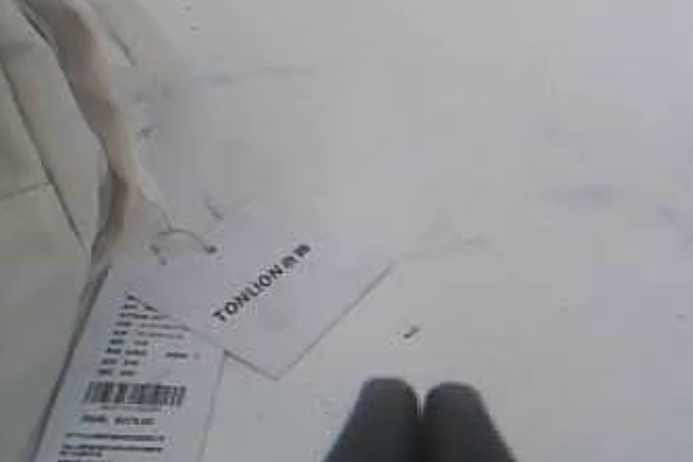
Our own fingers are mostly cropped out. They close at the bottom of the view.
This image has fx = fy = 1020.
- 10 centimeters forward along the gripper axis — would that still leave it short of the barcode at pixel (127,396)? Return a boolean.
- true
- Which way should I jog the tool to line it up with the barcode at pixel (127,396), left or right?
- left
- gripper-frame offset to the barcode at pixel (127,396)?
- left 9.2 centimeters, down 10.7 centimeters, forward 18.7 centimeters
